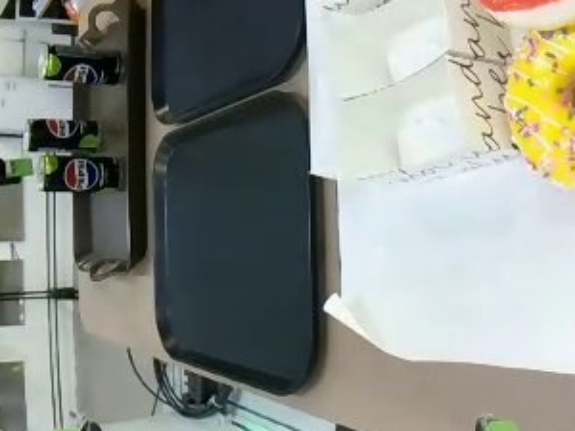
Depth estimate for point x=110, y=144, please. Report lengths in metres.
Looks like 1.00 m.
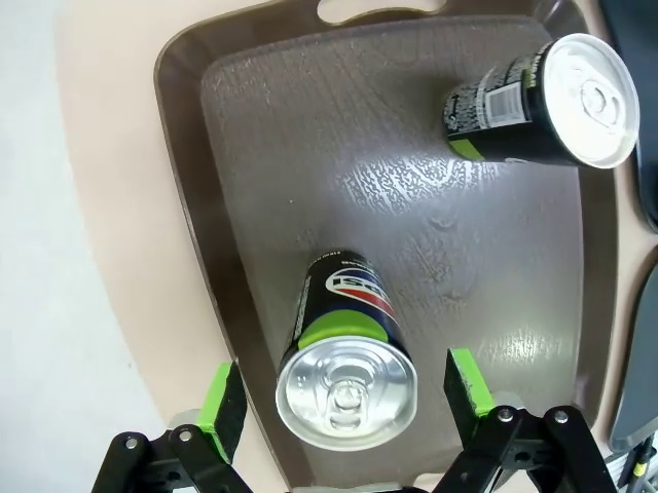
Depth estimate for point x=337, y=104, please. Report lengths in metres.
Looks like 0.21 m.
